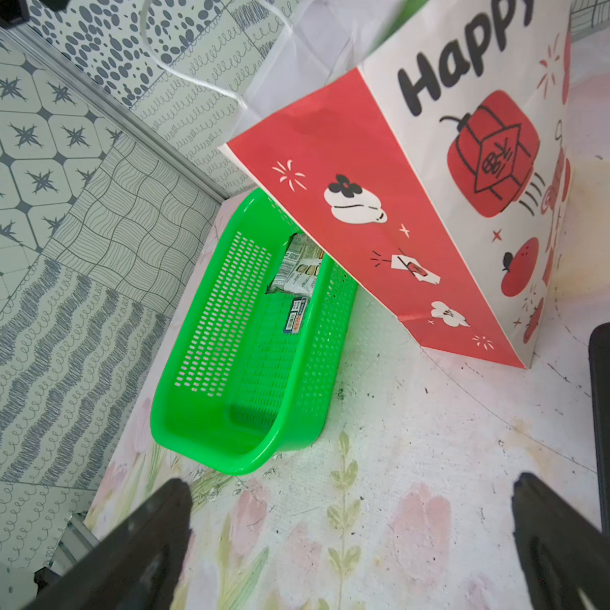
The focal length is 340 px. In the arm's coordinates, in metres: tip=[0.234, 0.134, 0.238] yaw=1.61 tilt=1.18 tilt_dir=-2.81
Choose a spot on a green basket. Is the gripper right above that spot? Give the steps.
Green basket: at (247, 377)
Going straight down, the gripper lands at: (526, 538)
Offset right in the picture ≈ -0.338 m
Offset up in the picture ≈ 0.194 m
Picture right, in the arm's axes = (cos(yaw), sin(yaw)) = (cos(1.61), sin(1.61)) = (-0.039, 0.999)
Picture up, in the arm's axes = (-sin(yaw), cos(yaw)) = (-0.999, -0.039)
Move = offset right × picture right + offset up × picture up = -0.338 × (-0.039, 0.999) + 0.194 × (-0.999, -0.039) = (-0.181, -0.345) m
Goal = tip + move = (0.234, 0.134) + (-0.181, -0.345) = (0.053, -0.211) m
Distance to move = √((-0.181)² + (-0.345)²) = 0.390 m
Lined up (within 0.02 m)? 0.390 ≥ 0.02, so no
